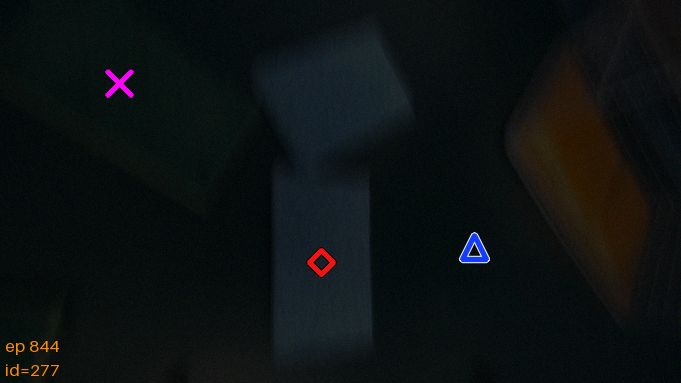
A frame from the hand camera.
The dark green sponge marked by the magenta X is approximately 7.8 centimeters in width.
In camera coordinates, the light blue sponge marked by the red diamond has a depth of 19.6 centimeters.
